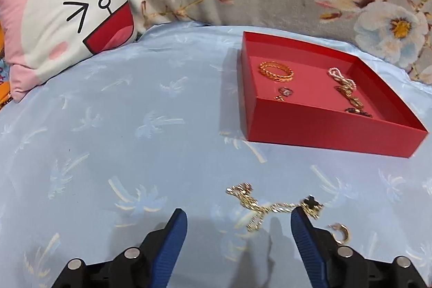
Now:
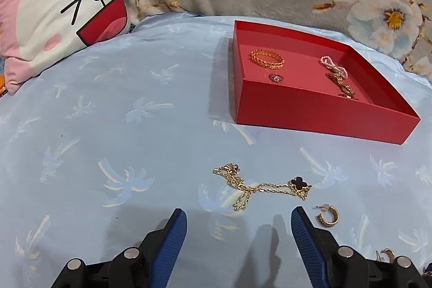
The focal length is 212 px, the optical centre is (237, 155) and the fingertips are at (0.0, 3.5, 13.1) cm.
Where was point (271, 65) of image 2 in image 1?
[280, 78]
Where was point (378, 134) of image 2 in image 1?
[386, 148]
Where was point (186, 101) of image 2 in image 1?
[197, 116]
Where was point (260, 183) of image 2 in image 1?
[273, 203]
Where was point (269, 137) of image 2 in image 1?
[281, 155]
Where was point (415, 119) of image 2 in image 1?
[423, 133]
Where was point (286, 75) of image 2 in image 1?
[295, 88]
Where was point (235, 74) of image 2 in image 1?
[245, 88]
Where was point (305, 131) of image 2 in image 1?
[315, 147]
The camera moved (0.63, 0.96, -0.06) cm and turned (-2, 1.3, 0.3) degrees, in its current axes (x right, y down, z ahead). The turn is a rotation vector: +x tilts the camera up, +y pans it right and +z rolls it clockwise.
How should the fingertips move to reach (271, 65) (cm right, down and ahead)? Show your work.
Same point in image 1: (280, 78)
Lens distortion: small
Corrected for the turn = (280, 78) rotated by (2, -1.3, -0.3) degrees = (275, 70)
Disparity in y = 70 - 65 = 5 px, too small to triangulate
Depth by eye ≈ 30.3 cm
Right of the camera ≈ 5.2 cm
Down from the camera ≈ -13.7 cm
From the fingertips = (right, down, depth) - fingertips = (5.2, -13.7, 30.3) - (0.0, 3.5, 13.1) = (5.2, -17.2, 17.2) cm
Would closing now pinch that exact spot? no
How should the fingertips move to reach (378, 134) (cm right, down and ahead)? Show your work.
Same point in image 1: (386, 148)
Lens distortion: too large to triangulate
Depth by eye ≈ 21.9 cm
Right of the camera ≈ 17.3 cm
Down from the camera ≈ -2.6 cm
From the fingertips = (right, down, depth) - fingertips = (17.3, -2.6, 21.9) - (0.0, 3.5, 13.1) = (17.3, -6.1, 8.8) cm
Would closing now pinch that exact spot? no
